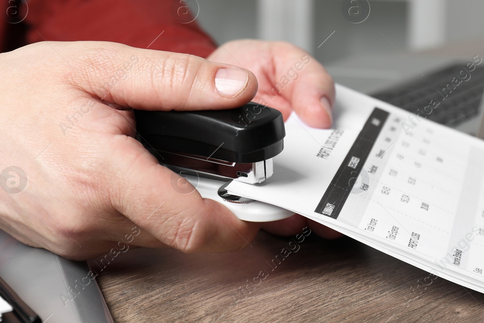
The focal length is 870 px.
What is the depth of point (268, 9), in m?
1.60
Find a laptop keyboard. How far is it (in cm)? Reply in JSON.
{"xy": [441, 93], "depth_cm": 66.2}
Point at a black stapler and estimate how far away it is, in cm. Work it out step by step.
Pixel: (218, 150)
Edges: (135, 117), (290, 212)
Span in the image = sqrt((290 - 135)^2 + (212 - 117)^2) = 182 px
Real span: about 8.8 cm
Distance from the camera = focal length * real span / span in the image = 870 * 8.8 / 182 = 42.1 cm
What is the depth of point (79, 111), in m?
0.42
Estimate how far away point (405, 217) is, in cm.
42.6
